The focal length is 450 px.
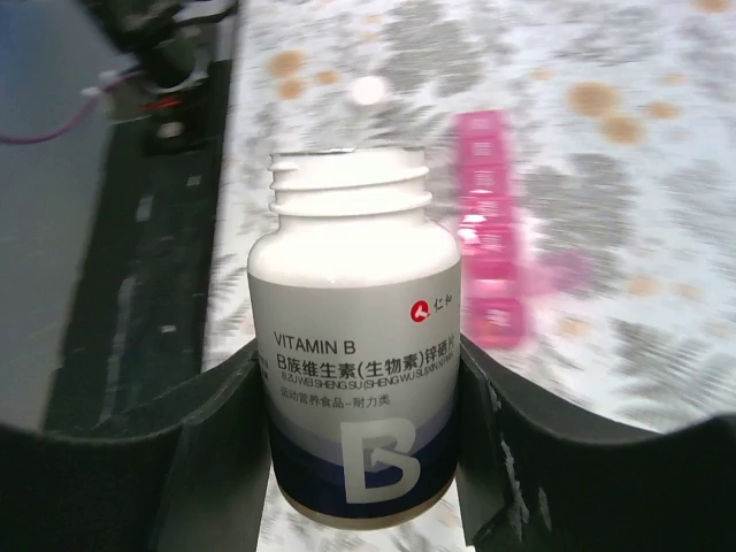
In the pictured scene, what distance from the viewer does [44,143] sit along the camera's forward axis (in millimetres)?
491

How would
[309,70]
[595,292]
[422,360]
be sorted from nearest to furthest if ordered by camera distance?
[422,360] < [595,292] < [309,70]

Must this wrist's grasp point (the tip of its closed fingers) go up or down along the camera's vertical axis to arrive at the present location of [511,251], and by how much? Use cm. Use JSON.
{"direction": "up", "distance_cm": 4.0}

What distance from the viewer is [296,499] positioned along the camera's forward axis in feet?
0.357

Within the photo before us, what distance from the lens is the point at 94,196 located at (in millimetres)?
442

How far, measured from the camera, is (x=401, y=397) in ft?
0.316

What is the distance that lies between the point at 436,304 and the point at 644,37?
45.6 centimetres

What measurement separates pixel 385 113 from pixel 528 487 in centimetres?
40.0

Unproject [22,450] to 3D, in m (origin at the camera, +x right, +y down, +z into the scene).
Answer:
(-0.032, 0.016, 0.041)

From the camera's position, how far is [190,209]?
0.415 m

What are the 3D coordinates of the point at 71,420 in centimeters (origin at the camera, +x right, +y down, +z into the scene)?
(-22.7, 10.6, 34.2)

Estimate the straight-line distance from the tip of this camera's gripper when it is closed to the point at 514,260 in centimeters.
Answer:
19.7

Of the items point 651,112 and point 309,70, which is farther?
point 309,70

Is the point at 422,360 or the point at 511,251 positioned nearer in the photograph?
the point at 422,360

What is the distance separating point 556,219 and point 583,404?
13.9cm

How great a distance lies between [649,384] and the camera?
11.21 inches

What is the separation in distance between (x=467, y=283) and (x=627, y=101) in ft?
0.728

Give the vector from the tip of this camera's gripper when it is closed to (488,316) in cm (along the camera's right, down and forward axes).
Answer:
(8.1, 0.5, 15.2)

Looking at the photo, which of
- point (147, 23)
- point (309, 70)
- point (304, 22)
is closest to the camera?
point (147, 23)

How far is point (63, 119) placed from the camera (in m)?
0.504

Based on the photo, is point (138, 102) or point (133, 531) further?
point (138, 102)

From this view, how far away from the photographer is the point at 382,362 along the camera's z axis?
0.092 m

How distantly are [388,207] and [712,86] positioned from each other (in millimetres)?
426

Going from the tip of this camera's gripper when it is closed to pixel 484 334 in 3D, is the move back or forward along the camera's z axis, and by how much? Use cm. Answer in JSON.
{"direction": "forward", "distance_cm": 14.7}

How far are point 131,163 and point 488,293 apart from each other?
37.2cm

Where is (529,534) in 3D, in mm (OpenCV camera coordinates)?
(26, 40, 71)

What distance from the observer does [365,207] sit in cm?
9.0
